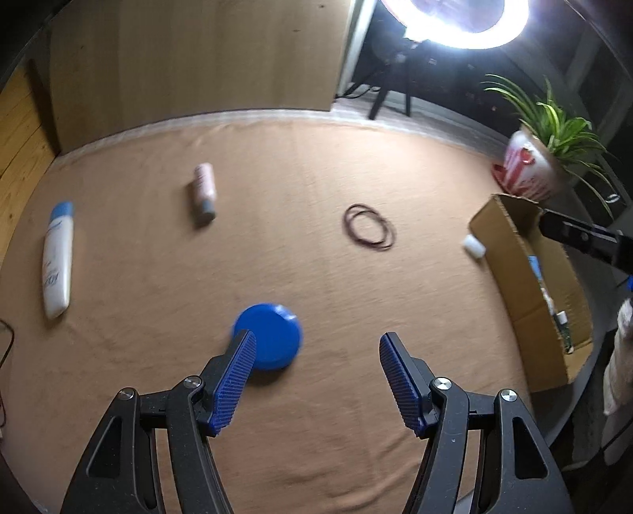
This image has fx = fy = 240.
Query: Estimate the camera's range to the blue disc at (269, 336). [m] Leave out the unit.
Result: 0.164
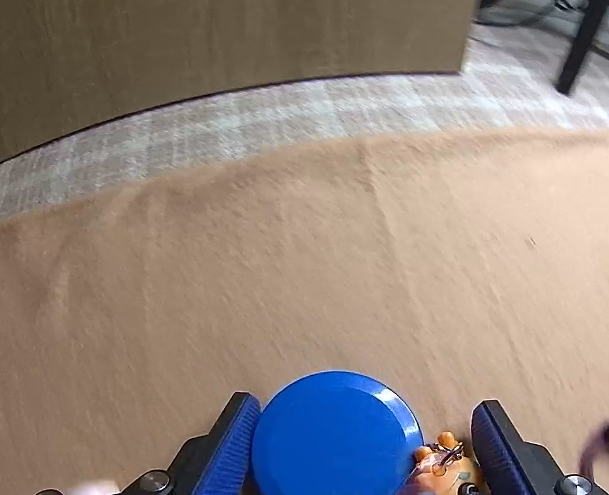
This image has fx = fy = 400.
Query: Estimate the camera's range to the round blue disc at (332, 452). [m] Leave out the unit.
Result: 0.097
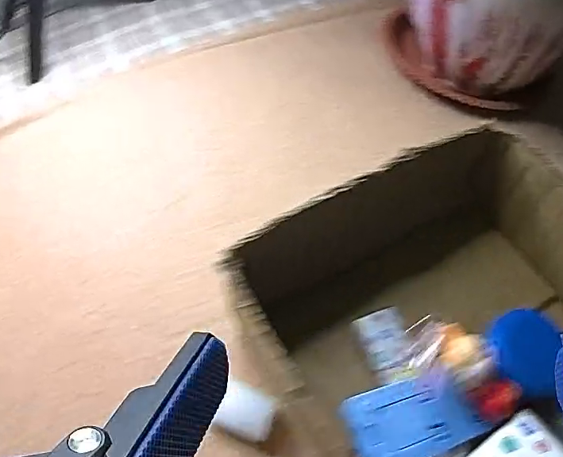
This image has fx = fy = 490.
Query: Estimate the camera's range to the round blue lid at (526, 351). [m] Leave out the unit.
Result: 0.211
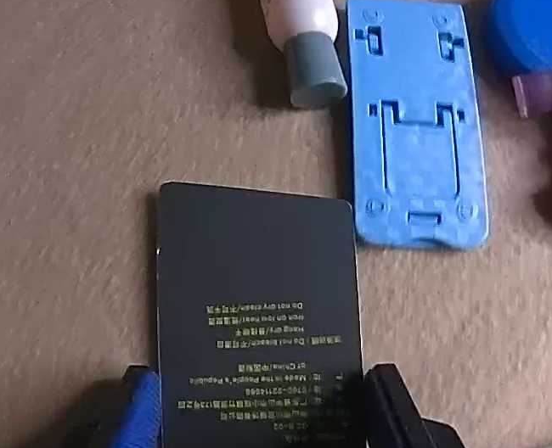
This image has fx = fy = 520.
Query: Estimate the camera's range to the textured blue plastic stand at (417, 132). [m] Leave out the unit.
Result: 0.136
